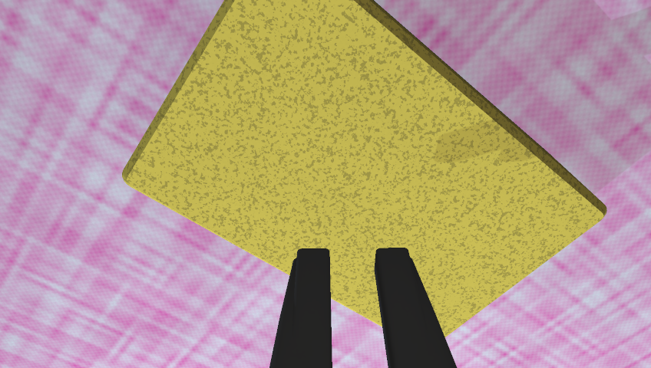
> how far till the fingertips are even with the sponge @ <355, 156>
2.8 cm.
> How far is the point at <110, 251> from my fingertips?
12.2 cm.
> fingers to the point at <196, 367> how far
15.3 cm.
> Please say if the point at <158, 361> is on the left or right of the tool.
Left.
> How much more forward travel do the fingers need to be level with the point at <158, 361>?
5.6 cm.
